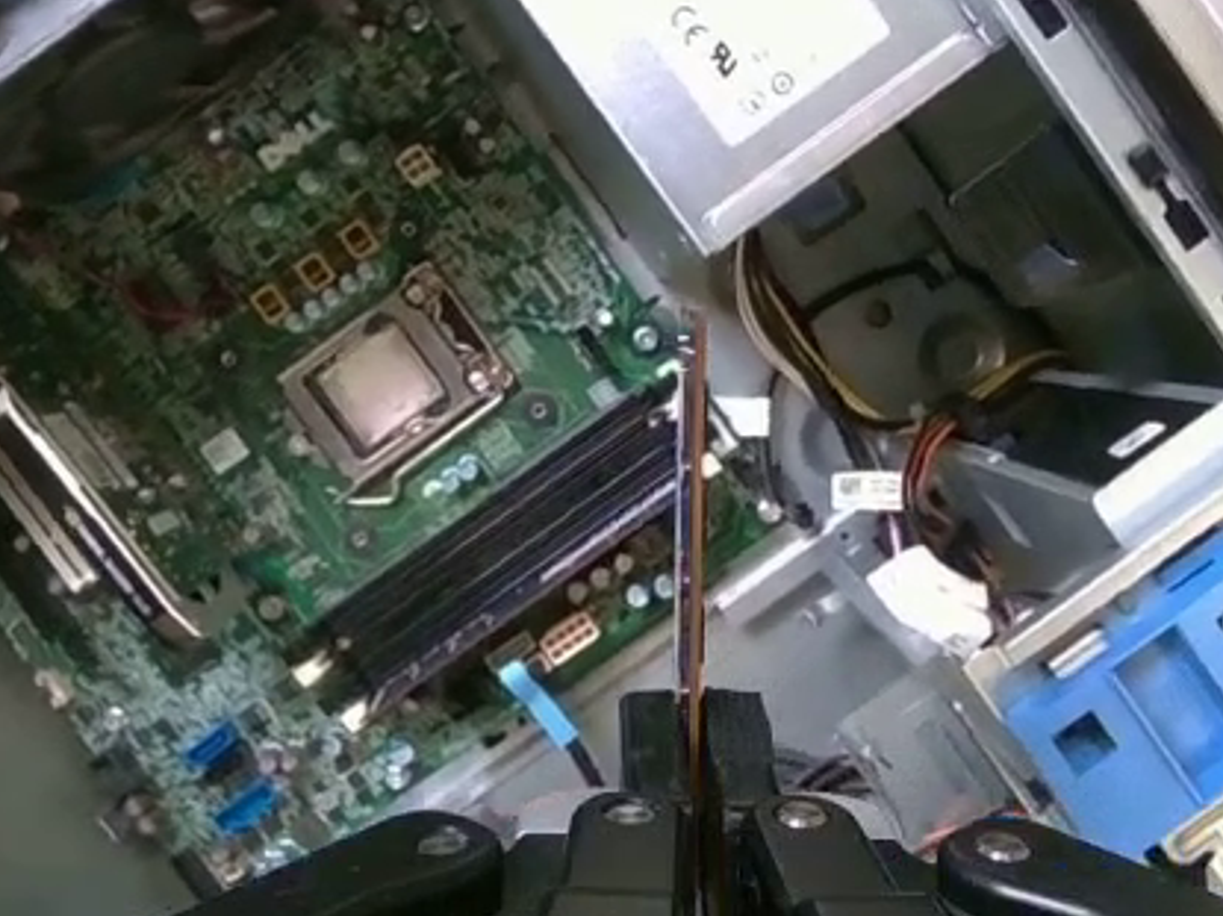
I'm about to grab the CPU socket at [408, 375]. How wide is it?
6.7 cm
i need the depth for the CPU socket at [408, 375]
39.0 cm
